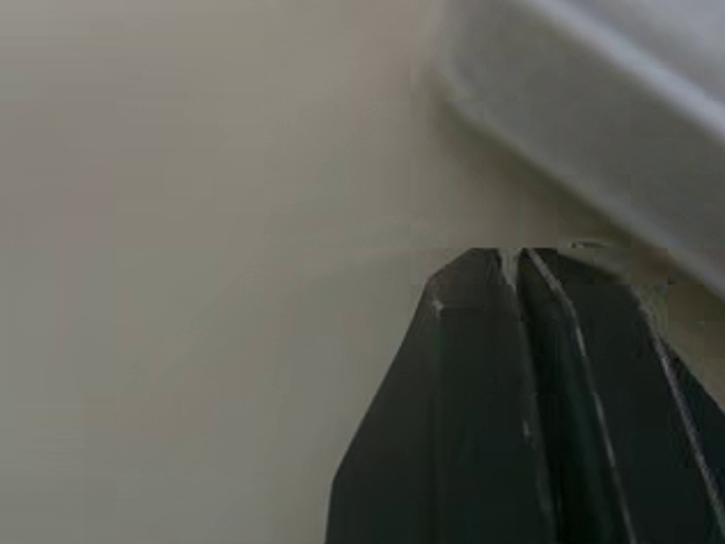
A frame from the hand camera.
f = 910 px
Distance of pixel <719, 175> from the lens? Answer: 82 mm
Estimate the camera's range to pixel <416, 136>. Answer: 114 mm
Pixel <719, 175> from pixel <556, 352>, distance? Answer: 27 mm
